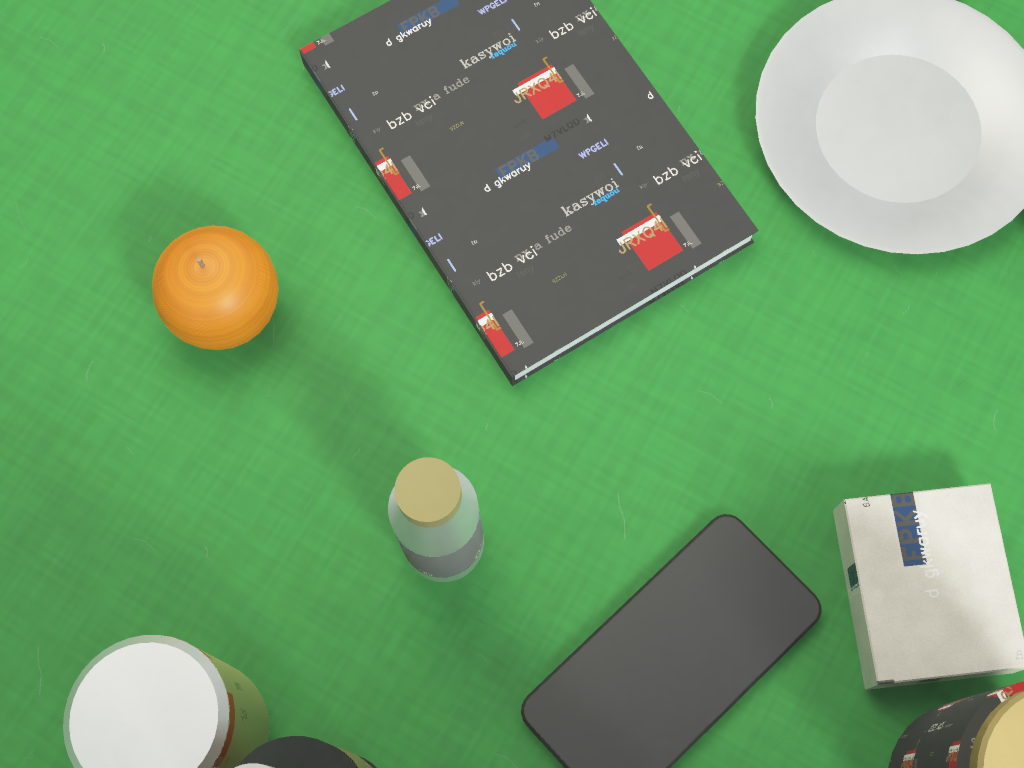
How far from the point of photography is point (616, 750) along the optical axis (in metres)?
0.716

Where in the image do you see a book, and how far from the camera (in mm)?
(528, 165), 804 mm

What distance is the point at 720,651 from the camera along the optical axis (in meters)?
0.730

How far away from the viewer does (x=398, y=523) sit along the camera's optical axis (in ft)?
2.176

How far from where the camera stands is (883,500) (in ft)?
2.400

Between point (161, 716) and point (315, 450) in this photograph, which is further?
point (315, 450)

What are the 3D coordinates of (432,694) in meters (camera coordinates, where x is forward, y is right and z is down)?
(0.733, -0.041, 0.161)

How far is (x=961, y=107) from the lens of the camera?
2.712 ft

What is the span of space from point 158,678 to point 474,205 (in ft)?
1.041

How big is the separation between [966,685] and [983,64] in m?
0.359

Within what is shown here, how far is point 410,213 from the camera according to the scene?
0.796m

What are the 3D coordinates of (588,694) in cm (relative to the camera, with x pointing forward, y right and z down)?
(72.4, 3.9, 15.9)

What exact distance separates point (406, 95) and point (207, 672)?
14.13 inches

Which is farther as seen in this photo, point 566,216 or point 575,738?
point 566,216

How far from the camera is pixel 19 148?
83.1 centimetres

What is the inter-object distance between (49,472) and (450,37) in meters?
0.337

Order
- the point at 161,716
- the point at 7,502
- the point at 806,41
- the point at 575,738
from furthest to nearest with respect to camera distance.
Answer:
1. the point at 806,41
2. the point at 7,502
3. the point at 575,738
4. the point at 161,716

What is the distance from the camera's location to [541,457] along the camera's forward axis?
0.771 metres

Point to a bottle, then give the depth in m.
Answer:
[436,520], 0.634 m
